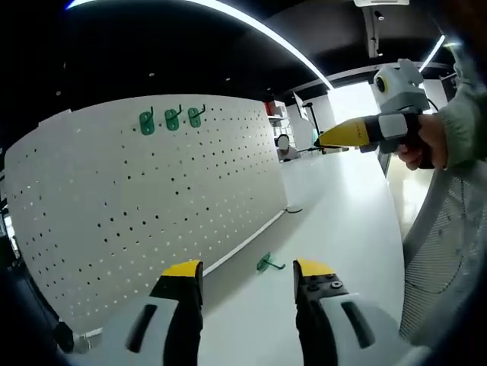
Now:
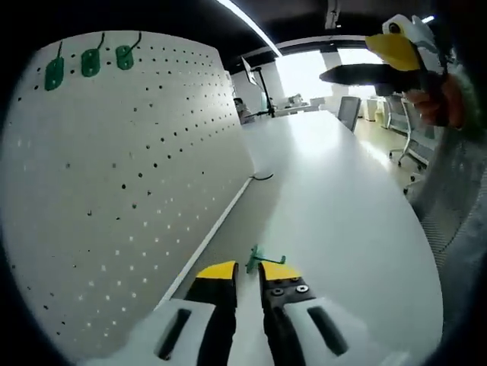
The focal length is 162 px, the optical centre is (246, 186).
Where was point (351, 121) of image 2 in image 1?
[385, 161]
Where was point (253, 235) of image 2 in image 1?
[271, 249]
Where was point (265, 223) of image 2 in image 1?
[283, 243]
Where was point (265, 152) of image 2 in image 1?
[303, 190]
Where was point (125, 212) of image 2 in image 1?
[191, 216]
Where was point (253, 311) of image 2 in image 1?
[253, 292]
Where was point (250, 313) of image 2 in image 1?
[251, 293]
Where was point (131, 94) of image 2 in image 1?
[201, 145]
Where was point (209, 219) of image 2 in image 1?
[244, 234]
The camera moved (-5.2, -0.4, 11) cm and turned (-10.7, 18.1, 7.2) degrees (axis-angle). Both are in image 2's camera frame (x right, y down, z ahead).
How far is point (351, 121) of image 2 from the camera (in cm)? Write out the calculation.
Match in image 1: (385, 161)
Lens distortion: too large to triangulate
Depth by eye ≈ 66.1 cm
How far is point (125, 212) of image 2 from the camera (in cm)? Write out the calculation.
Match in image 1: (191, 216)
Lens distortion: too large to triangulate
Depth by eye ≈ 13.7 cm
